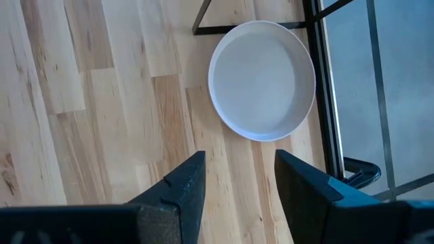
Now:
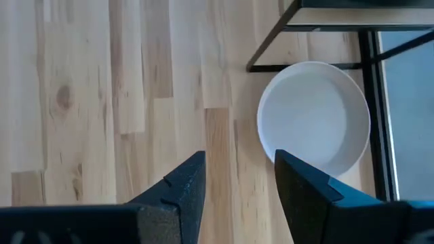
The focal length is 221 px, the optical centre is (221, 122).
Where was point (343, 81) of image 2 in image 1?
[290, 41]
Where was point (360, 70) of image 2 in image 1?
[304, 29]
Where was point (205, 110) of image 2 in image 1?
[153, 79]
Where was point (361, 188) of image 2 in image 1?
[310, 142]
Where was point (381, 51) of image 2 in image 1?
[322, 8]
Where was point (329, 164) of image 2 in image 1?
[281, 122]
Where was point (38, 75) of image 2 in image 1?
out of view
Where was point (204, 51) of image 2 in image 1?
[143, 12]
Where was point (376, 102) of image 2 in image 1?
[320, 59]
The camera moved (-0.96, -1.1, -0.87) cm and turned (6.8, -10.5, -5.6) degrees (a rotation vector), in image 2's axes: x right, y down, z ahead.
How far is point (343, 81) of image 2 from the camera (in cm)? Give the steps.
Same point in image 1: (290, 41)
Lens distortion: small
Without the rotation = (290, 41) rotated by (-6.8, 10.5, 5.6) degrees = (341, 74)
Shift in y = 74 - 81 = -7 px, too small to triangulate
Depth by eye: about 36.2 cm
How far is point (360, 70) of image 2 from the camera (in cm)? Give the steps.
Same point in image 1: (304, 29)
Lens distortion: small
Without the rotation = (304, 29) rotated by (-6.8, 10.5, 5.6) degrees = (358, 62)
Shift in y = 62 - 70 = -8 px, too small to triangulate
Depth by eye: about 37.6 cm
